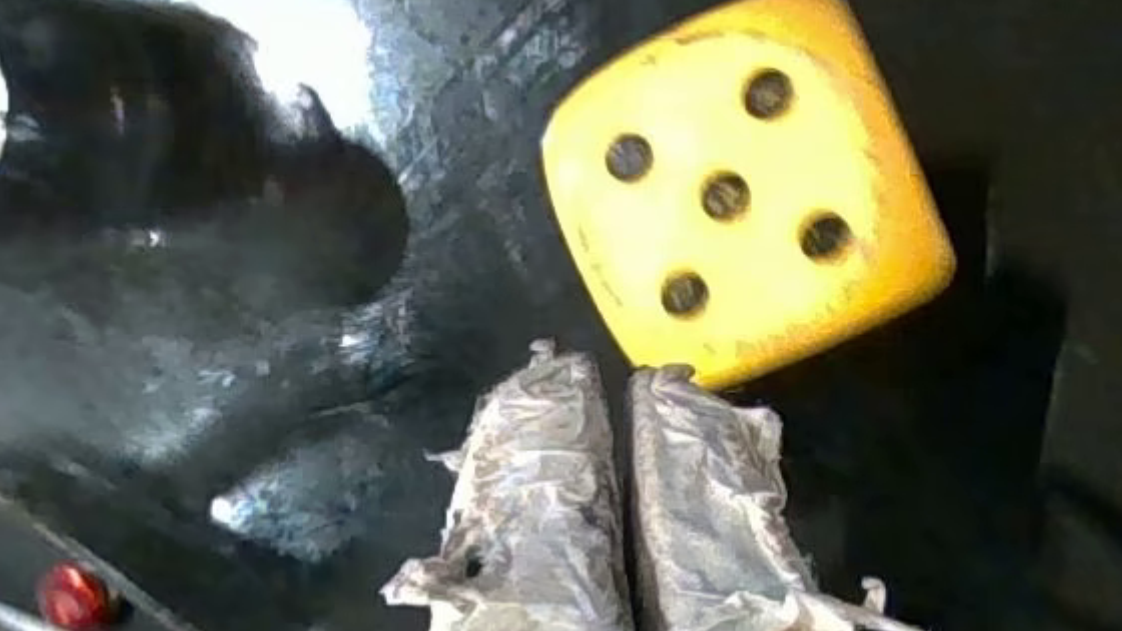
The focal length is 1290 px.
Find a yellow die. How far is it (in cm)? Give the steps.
Location: (748, 221)
Edges: (575, 262), (899, 123)
Size in pixels = √((899 − 575)² + (262 − 123)²) = 353 px
Actual size ≈ 5.1 cm
Distance = focal length × actual size / size in pixels = 1290 × 5.1 / 353 = 18.6 cm
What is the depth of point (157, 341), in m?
0.282
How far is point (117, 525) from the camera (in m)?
0.291
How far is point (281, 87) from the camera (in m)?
0.263
